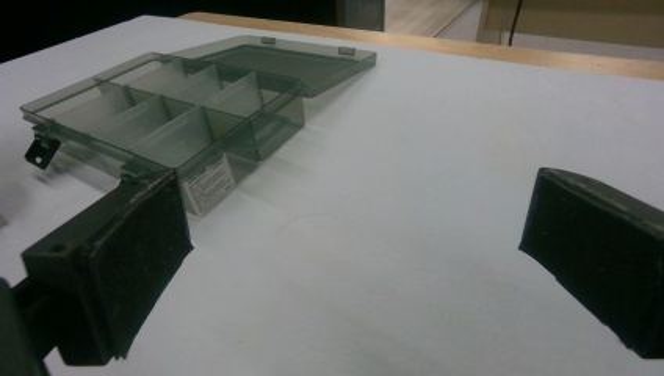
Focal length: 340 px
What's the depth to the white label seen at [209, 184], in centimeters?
22.0 cm.

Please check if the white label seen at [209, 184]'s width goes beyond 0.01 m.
Yes.

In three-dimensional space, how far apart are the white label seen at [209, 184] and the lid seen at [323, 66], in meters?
0.227 m.

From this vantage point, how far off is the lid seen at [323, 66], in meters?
0.388 m.

